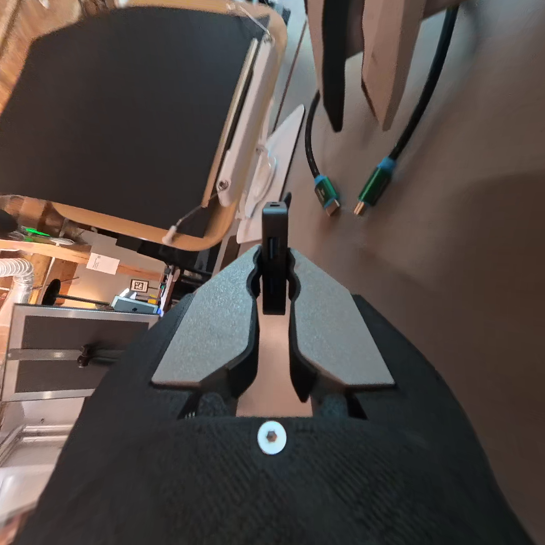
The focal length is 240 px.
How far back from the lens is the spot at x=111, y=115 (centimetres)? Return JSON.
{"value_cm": 30.2}
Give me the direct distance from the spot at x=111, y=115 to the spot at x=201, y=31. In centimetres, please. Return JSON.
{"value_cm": 15.5}
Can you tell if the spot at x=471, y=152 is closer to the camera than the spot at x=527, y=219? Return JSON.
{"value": false}
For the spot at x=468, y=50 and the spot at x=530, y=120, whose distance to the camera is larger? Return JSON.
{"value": "spot at x=468, y=50"}
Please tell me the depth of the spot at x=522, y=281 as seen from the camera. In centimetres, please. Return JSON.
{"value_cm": 9.8}
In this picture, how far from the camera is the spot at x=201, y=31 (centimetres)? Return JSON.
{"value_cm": 30.0}
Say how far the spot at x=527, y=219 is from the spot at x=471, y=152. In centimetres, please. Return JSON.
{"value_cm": 5.2}
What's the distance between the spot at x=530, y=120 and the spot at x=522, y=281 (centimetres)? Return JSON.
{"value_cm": 7.9}
